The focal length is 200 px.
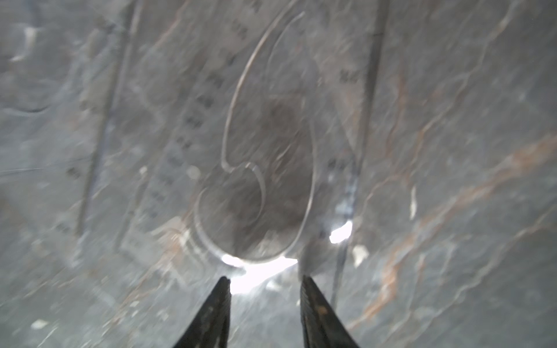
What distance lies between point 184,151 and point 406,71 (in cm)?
10.3

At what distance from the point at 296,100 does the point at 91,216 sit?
0.125 metres

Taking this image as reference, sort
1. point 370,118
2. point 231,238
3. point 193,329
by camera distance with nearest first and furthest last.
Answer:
1. point 193,329
2. point 370,118
3. point 231,238

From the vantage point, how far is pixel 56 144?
0.099 metres

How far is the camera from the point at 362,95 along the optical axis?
0.083 m

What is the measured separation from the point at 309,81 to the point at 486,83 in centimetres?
7.0

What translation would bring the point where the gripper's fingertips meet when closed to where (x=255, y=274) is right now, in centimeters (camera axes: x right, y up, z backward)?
(-0.8, -0.2, -1.4)

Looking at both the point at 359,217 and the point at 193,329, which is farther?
the point at 359,217

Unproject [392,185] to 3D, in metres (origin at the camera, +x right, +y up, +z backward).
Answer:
(0.059, -0.005, -0.092)

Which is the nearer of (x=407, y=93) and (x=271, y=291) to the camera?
(x=407, y=93)

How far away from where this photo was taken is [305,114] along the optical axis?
87 mm

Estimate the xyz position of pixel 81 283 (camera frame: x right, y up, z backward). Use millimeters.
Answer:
(-116, -63, -121)

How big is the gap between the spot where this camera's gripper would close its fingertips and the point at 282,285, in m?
0.019

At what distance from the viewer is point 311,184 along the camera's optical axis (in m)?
0.094

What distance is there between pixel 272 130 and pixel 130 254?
0.345 feet

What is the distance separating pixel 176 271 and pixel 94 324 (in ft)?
0.249

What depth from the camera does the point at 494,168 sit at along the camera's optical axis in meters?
0.086

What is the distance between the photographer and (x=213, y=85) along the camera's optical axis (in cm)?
8.7

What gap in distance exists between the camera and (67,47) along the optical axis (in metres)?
0.087

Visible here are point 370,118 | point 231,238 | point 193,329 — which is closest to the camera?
point 193,329

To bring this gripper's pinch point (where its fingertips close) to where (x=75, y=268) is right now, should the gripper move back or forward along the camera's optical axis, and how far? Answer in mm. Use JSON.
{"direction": "forward", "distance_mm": 23}

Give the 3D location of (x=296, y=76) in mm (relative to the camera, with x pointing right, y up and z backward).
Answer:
(12, 39, -83)

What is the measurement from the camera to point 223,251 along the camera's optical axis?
10.8 centimetres

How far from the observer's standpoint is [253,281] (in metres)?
0.111

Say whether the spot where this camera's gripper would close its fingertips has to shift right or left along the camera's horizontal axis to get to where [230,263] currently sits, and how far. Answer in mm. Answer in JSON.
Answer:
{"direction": "left", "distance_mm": 22}

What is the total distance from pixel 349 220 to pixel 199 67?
9.7 cm

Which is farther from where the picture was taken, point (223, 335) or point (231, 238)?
point (231, 238)
